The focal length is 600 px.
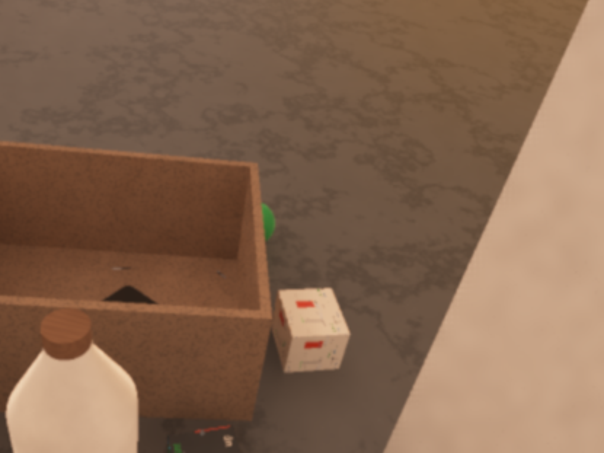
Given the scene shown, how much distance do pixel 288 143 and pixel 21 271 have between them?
61.6cm

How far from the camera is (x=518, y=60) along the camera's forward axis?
6.298 feet

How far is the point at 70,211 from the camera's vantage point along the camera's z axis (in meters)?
0.839

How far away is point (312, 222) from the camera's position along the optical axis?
1045mm

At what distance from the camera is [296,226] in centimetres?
102.6

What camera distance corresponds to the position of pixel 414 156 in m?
1.301

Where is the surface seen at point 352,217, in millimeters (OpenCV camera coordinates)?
(89, -15, 1077)

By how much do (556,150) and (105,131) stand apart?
3.111 feet

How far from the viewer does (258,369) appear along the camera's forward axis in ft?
2.113

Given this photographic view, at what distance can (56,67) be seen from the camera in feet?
4.473

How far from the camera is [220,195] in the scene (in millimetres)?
850

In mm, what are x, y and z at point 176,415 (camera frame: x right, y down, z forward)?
(-144, 218, 679)

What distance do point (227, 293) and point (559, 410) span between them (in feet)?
1.751

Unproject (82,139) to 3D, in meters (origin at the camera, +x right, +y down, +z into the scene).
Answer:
(-0.421, -0.167, 1.135)

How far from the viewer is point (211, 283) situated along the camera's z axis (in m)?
0.871
